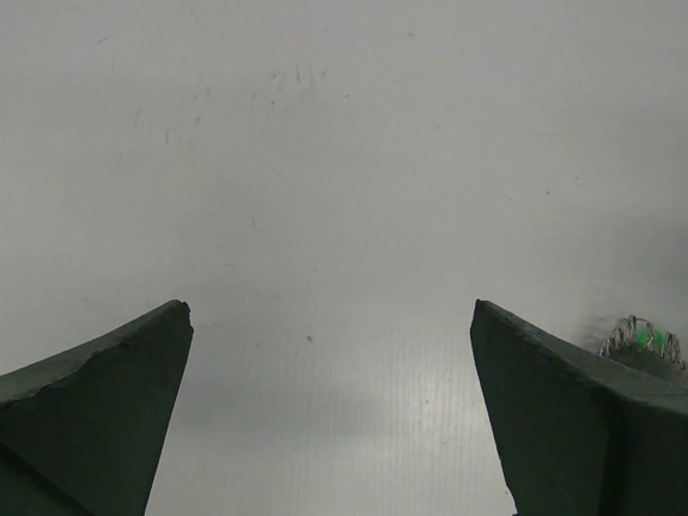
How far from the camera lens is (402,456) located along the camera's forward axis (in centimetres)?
30.8

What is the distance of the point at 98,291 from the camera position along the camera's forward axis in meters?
0.320

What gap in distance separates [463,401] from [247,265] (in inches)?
6.91

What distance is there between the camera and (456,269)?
339 mm

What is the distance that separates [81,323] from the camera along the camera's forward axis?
315 mm

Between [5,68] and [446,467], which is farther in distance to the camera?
[5,68]

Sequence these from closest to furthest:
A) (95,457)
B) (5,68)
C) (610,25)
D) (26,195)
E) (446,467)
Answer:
(95,457), (446,467), (26,195), (5,68), (610,25)

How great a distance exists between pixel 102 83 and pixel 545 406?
1.260ft

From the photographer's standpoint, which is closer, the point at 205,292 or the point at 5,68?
the point at 205,292

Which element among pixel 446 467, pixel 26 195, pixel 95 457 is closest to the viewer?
pixel 95 457

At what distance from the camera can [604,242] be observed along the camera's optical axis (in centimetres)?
35.1

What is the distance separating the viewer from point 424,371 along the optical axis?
0.321 metres

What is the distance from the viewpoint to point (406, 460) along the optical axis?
308 mm

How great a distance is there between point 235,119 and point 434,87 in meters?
0.159

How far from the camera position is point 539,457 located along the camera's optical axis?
0.331 feet

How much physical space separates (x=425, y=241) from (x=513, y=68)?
0.166 meters

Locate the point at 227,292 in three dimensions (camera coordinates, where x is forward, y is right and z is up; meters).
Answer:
(0.326, -0.081, -0.024)

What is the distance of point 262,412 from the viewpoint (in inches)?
12.18

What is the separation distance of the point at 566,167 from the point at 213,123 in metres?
0.273

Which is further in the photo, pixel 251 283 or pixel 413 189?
pixel 413 189

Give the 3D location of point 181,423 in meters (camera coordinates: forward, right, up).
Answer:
(0.305, -0.107, -0.108)

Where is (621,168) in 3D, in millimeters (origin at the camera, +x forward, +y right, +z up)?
(365, 215, 70)

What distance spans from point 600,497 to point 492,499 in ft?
0.857
